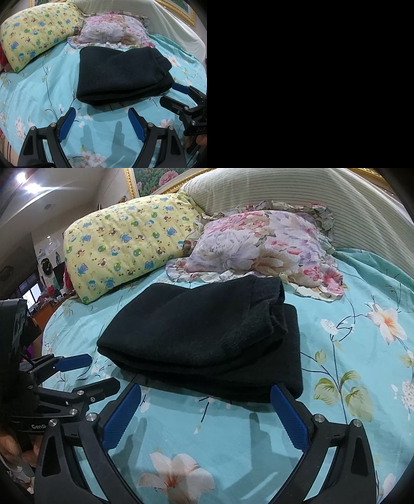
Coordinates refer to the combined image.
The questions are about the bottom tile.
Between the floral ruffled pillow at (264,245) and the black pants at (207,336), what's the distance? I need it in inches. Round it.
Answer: 11 inches
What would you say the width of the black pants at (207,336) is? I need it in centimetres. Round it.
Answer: 12 centimetres
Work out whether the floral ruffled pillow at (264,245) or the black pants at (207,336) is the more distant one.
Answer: the floral ruffled pillow
